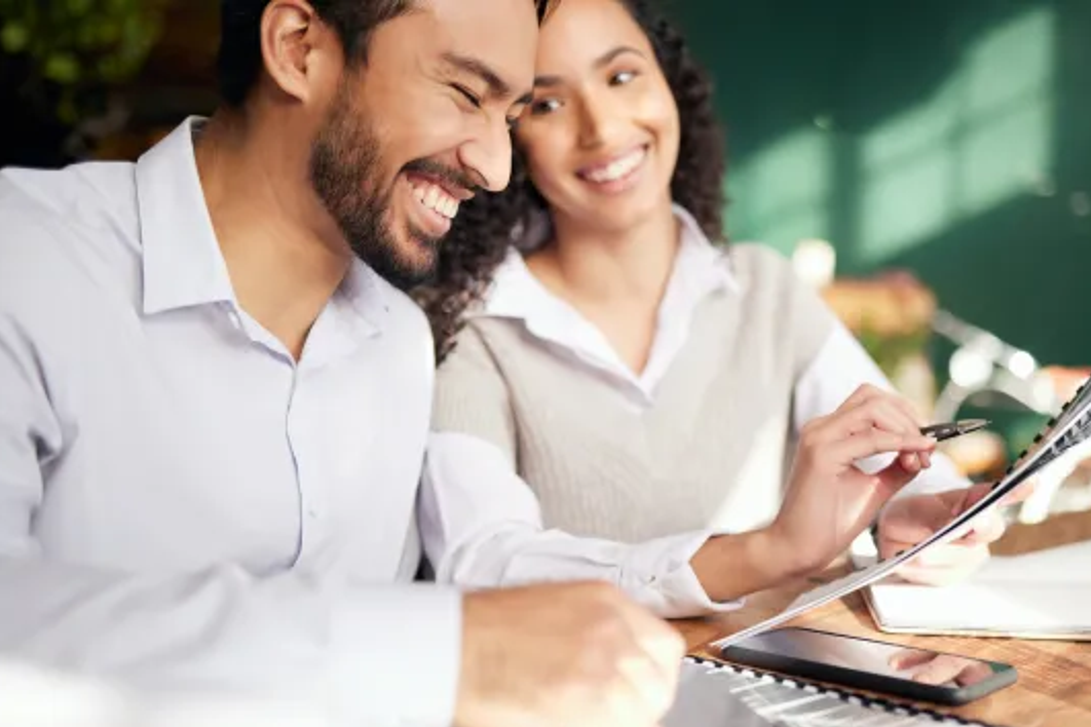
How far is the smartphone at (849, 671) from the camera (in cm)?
108.9
